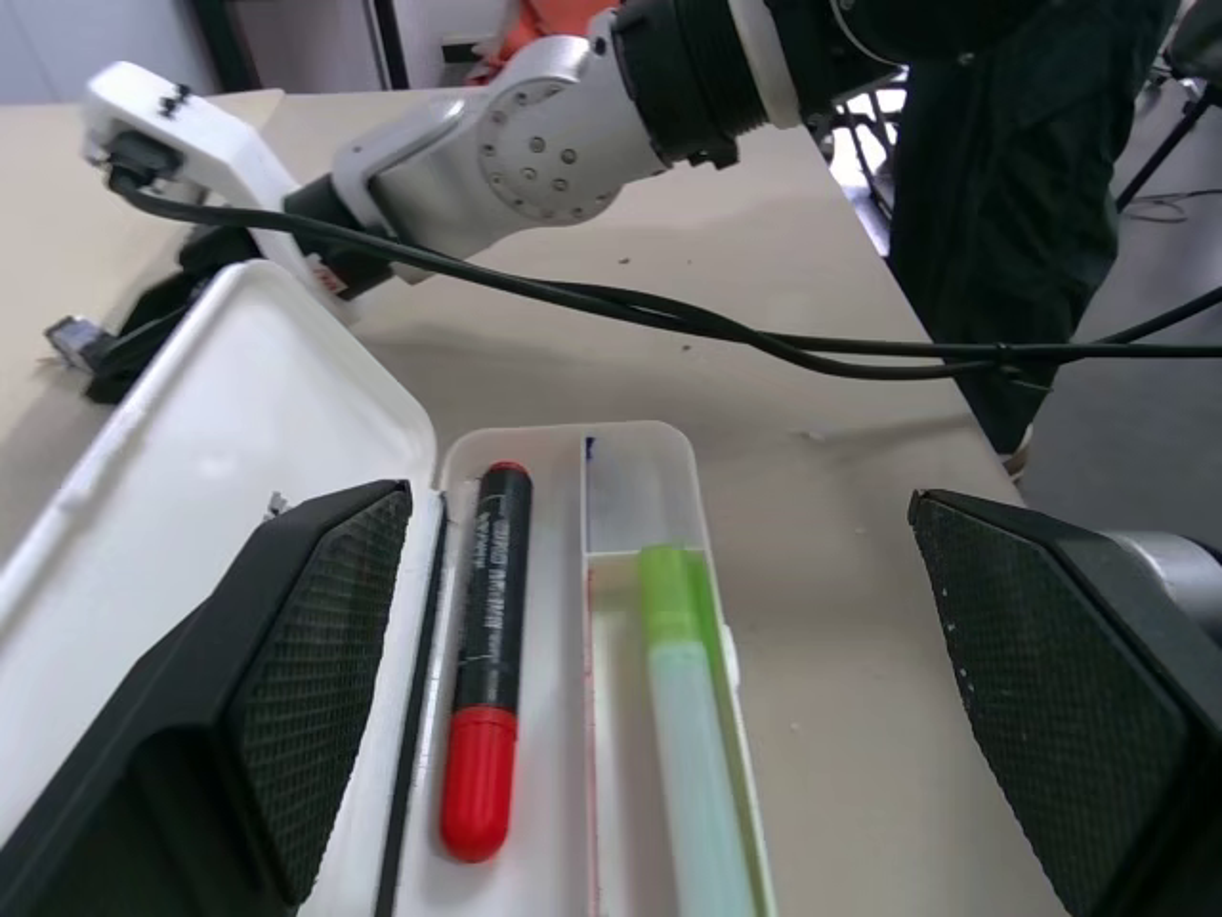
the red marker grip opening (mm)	17
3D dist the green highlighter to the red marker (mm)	51
